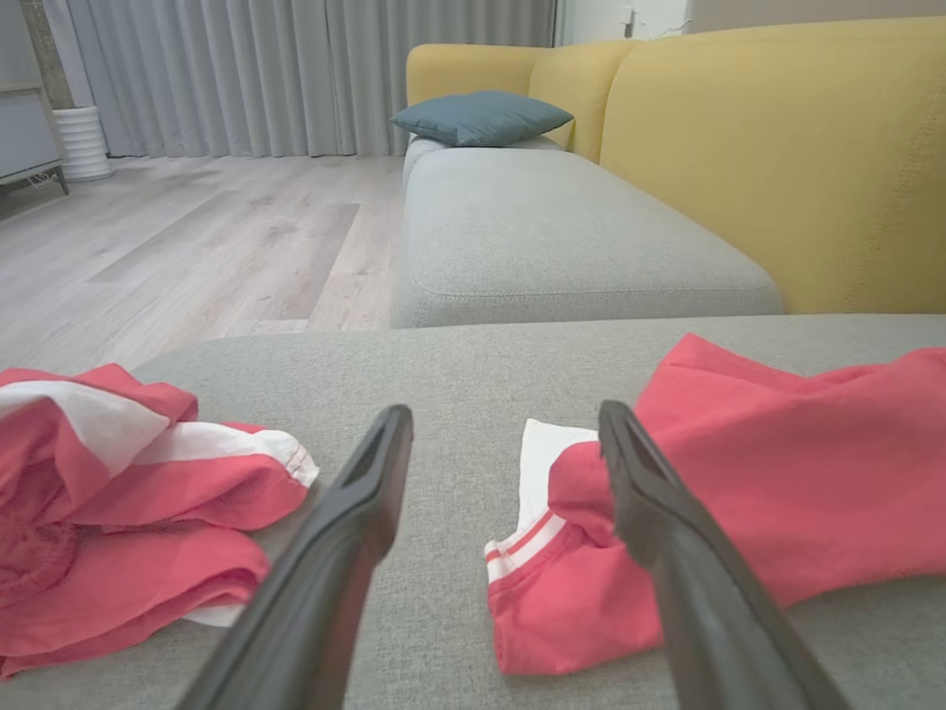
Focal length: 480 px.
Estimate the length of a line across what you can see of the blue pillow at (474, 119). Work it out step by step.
Actual size ≈ 65.2 cm
Edge pixels: (392, 119), (573, 119)
Size in the image = 573 − 392 = 181 px
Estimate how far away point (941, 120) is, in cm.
53.0
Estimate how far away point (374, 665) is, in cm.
19.5
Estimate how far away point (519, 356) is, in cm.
40.2
